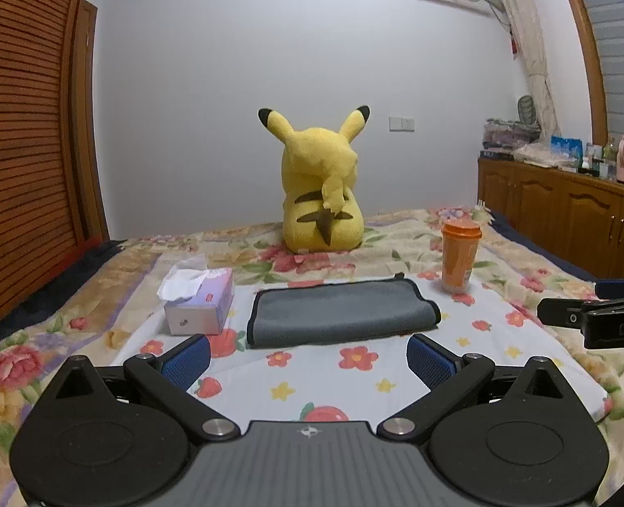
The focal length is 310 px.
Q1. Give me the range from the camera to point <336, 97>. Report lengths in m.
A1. Roughly 1.641 meters.

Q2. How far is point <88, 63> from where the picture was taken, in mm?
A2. The camera is 1273 millimeters from point <88, 63>.

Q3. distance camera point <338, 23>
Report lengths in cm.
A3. Depth: 147.5 centimeters.

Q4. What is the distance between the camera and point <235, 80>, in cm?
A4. It's roughly 153.8 centimeters from the lens.

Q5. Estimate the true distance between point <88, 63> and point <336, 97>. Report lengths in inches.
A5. 64.7 inches

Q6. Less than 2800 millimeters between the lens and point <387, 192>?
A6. Yes

